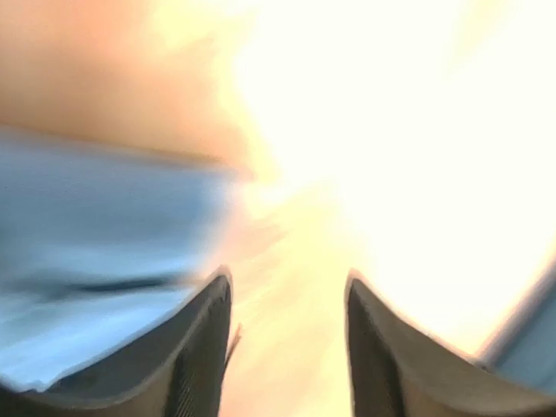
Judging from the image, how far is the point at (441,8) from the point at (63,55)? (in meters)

0.110 metres.

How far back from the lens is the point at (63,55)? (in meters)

0.128 metres.

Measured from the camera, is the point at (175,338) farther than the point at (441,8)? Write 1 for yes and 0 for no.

0

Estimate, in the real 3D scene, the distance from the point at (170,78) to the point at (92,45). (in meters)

0.021 metres.

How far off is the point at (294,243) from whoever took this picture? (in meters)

0.191 metres.

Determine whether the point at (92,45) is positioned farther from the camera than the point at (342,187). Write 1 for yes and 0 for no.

0

